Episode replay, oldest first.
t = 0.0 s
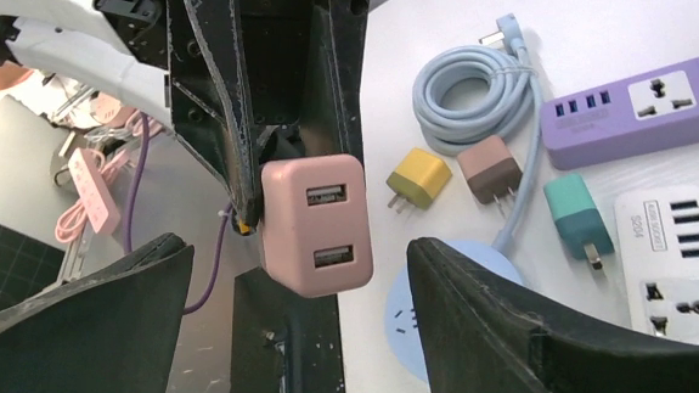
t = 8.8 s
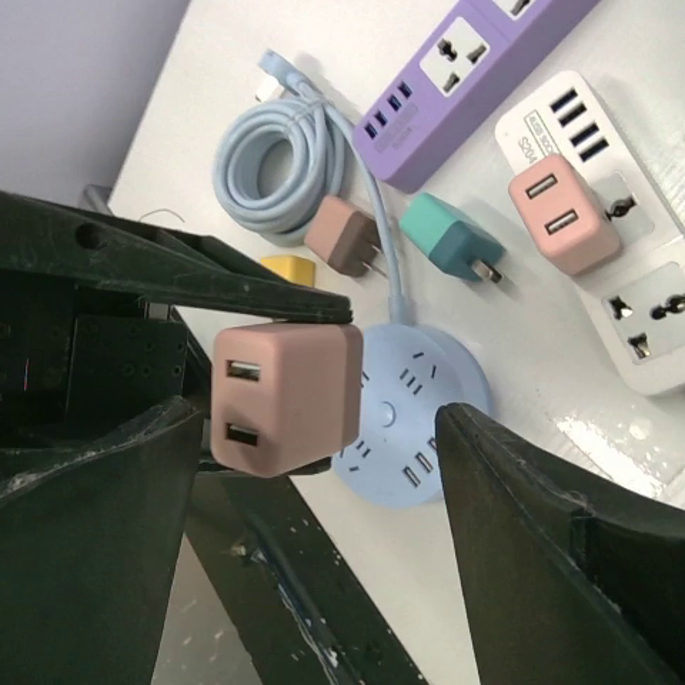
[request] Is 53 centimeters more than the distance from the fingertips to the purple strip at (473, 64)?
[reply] Yep.
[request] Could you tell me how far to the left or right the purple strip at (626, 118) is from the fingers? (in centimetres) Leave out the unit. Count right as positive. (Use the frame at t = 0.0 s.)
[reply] 22.6
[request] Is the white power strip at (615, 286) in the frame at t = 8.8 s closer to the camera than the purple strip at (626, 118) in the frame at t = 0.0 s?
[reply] Yep.
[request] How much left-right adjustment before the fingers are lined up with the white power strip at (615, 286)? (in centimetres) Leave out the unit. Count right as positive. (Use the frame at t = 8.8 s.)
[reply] 13.1
